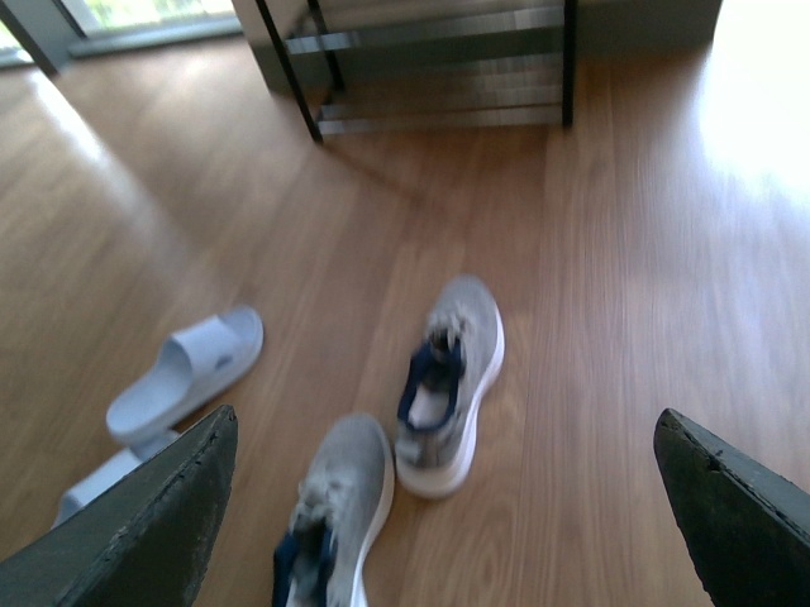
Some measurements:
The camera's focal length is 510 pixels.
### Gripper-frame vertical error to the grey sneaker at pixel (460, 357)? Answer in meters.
Move the gripper 0.246 m down.

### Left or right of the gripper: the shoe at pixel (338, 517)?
I'm going with left.

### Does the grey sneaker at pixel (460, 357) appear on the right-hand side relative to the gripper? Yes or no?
Yes

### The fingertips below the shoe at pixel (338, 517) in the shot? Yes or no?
No.

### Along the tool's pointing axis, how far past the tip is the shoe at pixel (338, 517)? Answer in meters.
That'd be 0.239 m.

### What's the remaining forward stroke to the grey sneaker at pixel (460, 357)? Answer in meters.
Around 0.368 m to go.

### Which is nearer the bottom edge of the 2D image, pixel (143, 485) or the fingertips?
Pixel (143, 485) is nearer the bottom of the 2D image than the fingertips.

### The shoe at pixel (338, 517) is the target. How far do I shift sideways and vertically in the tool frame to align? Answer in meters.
Move the gripper 0.072 m left and 0.342 m down.

